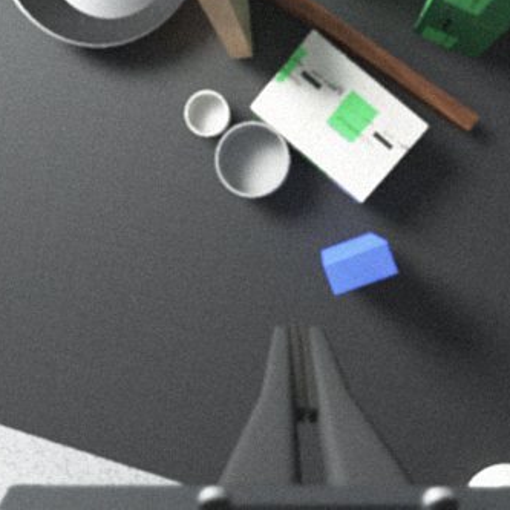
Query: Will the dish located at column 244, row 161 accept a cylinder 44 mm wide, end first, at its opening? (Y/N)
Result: Y
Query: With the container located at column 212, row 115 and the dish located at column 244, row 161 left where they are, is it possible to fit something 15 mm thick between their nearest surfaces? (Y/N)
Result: N
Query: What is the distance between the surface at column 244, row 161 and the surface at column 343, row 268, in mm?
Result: 162
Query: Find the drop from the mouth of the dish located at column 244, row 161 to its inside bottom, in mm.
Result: 23
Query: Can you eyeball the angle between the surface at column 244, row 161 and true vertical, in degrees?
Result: 90
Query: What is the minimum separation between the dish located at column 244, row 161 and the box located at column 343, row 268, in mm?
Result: 79
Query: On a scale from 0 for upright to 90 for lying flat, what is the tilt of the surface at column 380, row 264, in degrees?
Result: 90
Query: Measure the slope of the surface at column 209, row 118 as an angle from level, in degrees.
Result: 0
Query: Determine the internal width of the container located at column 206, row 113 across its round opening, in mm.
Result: 41
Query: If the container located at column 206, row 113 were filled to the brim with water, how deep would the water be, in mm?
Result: 14
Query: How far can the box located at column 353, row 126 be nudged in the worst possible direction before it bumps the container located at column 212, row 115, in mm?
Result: 26
